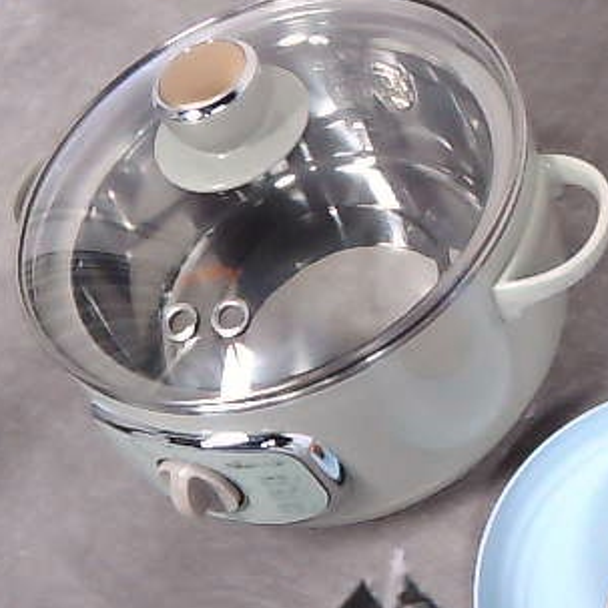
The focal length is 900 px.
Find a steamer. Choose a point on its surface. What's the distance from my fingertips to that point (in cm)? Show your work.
Where the fingertips would meet: at (388, 603), depth: about 13.4 cm
Steamer: at (336, 382), depth: about 34.8 cm
Forward = object depth - fingertip depth = 34.8 - 13.4 = 21.4 cm
Right of the fingertips: about -2.0 cm
Down from the fingertips: about -4.4 cm
Distance = sqrt(forward^2 + right^2 + down^2) = sqrt(21.4^2 + (-2.0)^2 + (-4.4)^2) = 21.9 cm
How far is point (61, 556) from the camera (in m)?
0.508
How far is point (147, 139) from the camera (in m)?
0.448
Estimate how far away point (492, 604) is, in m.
0.406
